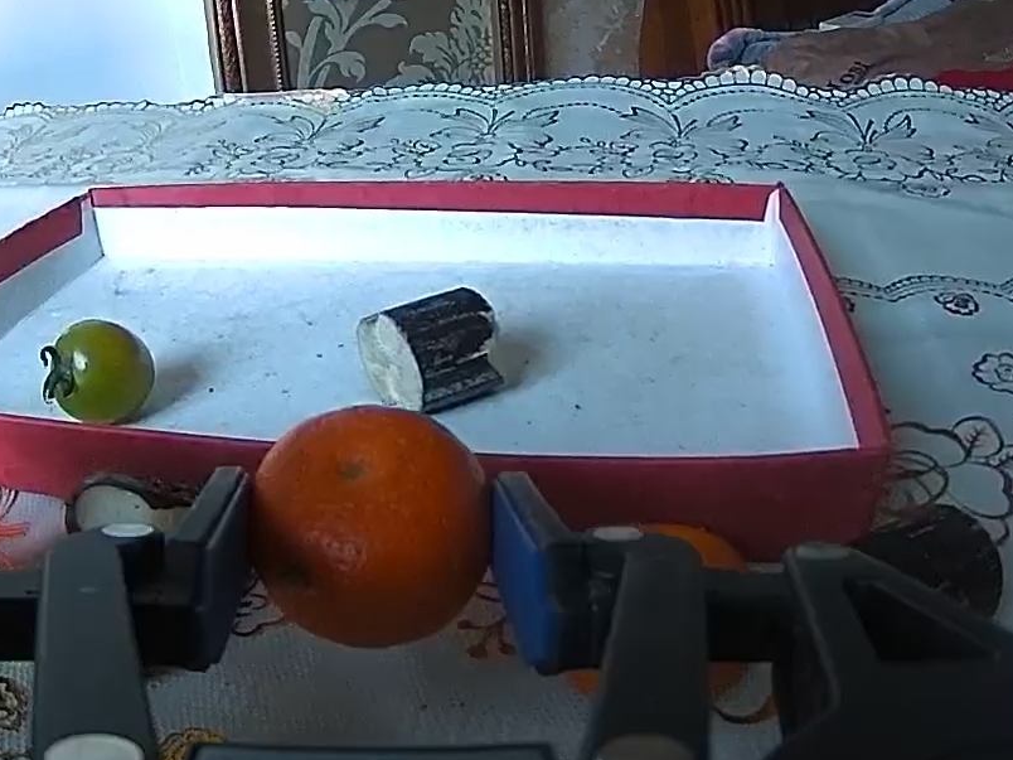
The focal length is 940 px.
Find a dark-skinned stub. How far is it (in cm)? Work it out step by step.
Pixel: (434, 348)
Edges: (417, 300), (450, 410)
Span in the image = √((450 − 417)² + (410 − 300)²) = 115 px
Real span ≈ 3.5 cm
Depth = focal length × real span ÷ span in the image = 940 × 3.5 ÷ 115 = 28.6 cm
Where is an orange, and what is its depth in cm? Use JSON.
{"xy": [369, 526], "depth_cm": 12.7}
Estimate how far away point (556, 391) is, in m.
0.292
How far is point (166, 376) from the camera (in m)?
0.329
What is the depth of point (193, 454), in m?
0.228
